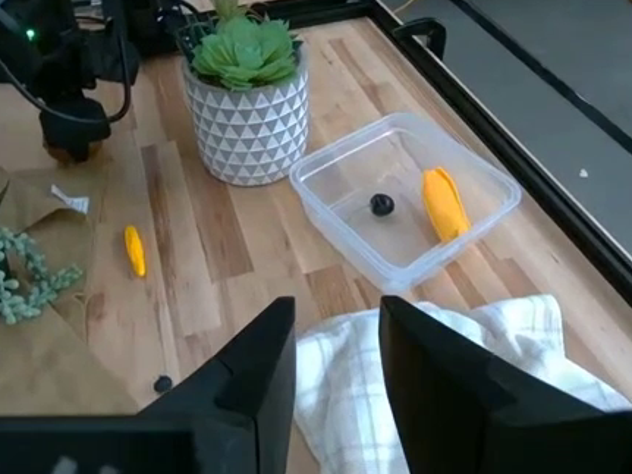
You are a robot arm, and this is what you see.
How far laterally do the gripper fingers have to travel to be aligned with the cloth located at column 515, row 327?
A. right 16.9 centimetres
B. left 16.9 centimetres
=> A
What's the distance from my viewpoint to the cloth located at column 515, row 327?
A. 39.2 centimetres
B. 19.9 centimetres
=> A
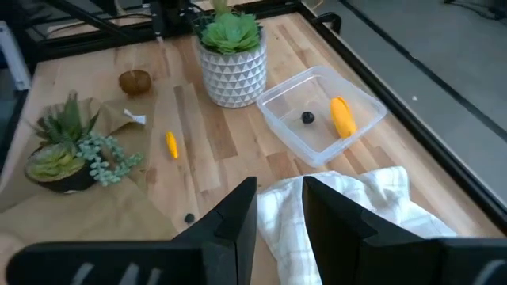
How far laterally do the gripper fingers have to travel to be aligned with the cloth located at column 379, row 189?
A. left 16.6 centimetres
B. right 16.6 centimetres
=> B
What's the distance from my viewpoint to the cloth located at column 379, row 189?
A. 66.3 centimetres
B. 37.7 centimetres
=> B
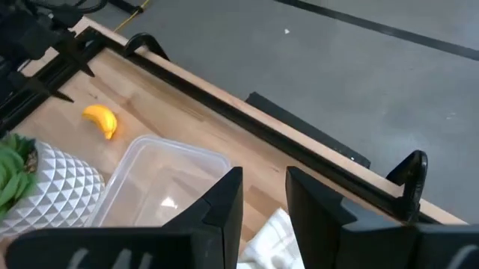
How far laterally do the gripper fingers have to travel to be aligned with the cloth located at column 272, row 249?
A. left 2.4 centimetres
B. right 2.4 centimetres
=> B
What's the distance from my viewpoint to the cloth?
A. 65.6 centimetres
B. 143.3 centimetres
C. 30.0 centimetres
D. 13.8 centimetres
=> C
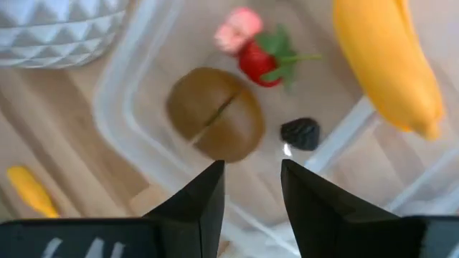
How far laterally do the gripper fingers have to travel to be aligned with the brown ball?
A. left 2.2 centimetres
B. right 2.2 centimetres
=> A
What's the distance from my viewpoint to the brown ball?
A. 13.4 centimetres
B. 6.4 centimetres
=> A
